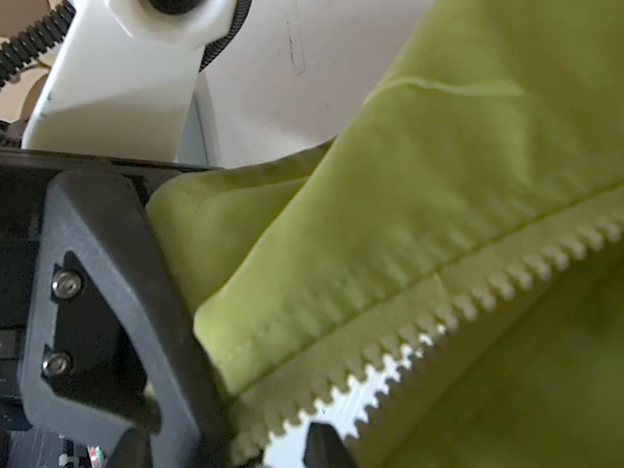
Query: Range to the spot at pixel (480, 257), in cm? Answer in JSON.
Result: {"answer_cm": 10.2}
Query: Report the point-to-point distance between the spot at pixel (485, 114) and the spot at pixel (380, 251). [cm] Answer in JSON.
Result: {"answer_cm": 3.4}
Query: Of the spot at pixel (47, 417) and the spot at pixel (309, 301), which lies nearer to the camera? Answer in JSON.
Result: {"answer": "spot at pixel (309, 301)"}
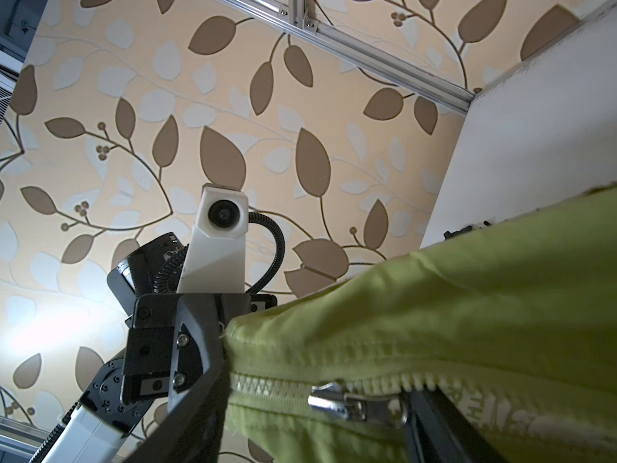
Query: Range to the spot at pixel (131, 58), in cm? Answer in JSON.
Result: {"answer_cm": 57.9}
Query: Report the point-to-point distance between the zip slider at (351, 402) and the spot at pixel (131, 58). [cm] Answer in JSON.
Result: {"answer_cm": 76.3}
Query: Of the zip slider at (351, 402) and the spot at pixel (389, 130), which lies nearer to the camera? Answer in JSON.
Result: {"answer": "zip slider at (351, 402)"}
